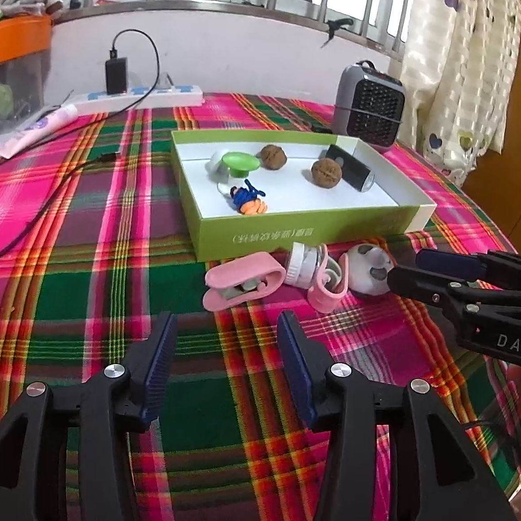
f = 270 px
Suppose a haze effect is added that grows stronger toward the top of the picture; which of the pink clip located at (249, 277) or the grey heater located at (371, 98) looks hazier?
The grey heater
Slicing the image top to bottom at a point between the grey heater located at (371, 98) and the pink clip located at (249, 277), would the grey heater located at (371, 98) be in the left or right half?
Right
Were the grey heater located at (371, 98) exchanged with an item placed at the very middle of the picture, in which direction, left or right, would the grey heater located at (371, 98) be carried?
Left
